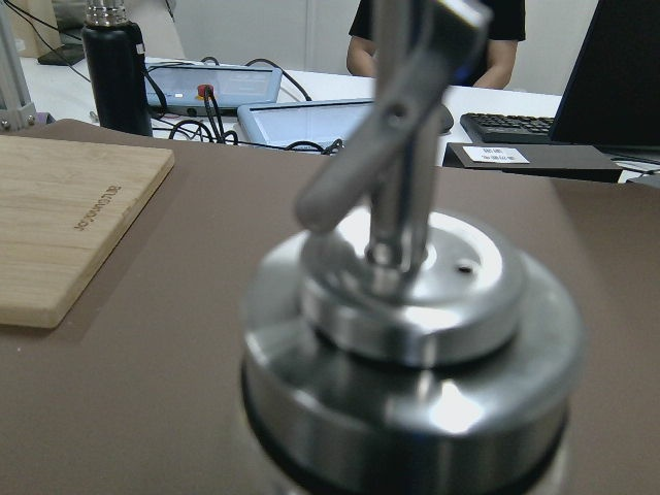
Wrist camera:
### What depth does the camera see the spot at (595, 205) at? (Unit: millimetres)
481 mm

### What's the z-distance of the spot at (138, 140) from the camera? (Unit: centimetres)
52.5 cm

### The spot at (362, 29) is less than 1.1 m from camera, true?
nope

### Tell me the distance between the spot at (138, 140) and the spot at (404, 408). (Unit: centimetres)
47.9 cm

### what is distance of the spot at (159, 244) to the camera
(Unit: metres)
0.375 m

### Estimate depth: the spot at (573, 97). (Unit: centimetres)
51.5 cm

